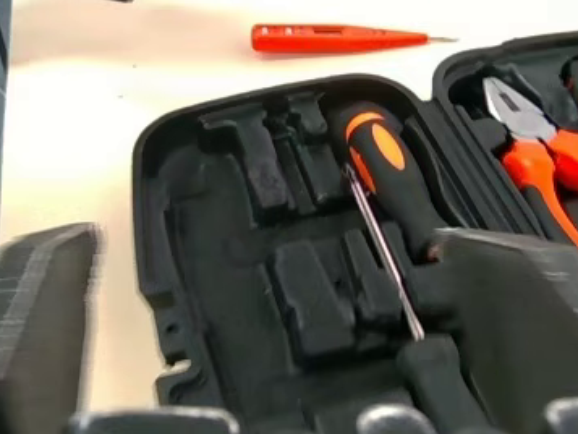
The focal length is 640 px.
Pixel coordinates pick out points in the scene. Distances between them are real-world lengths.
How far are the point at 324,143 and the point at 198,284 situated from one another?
0.312 ft

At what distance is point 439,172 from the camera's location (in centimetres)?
28.8

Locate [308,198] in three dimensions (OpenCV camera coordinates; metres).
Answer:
(0.008, -0.009, 0.292)

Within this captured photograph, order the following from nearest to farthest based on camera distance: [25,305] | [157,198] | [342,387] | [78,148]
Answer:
[25,305] → [342,387] → [157,198] → [78,148]

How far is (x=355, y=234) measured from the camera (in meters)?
0.271

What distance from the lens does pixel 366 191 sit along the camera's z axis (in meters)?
0.290

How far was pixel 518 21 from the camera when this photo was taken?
405 mm

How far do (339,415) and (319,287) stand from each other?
51mm

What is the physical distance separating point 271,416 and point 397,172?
12.0cm

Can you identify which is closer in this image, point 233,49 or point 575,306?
point 575,306

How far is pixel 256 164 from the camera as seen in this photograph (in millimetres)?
294

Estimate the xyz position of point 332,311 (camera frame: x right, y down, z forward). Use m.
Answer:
(0.016, 0.036, 0.245)

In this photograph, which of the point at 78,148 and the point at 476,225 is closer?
the point at 476,225

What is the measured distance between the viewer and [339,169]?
300 mm

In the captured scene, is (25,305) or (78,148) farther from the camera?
(78,148)

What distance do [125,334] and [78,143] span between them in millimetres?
126

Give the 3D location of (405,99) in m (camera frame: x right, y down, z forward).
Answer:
(0.055, -0.057, 0.317)

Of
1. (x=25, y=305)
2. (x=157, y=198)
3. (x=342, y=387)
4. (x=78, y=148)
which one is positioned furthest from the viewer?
(x=78, y=148)

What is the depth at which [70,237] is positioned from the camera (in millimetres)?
91

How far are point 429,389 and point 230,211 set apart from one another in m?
0.120

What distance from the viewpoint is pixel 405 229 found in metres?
0.272

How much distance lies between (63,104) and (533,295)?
33.1 cm

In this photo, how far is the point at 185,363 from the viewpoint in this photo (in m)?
0.258
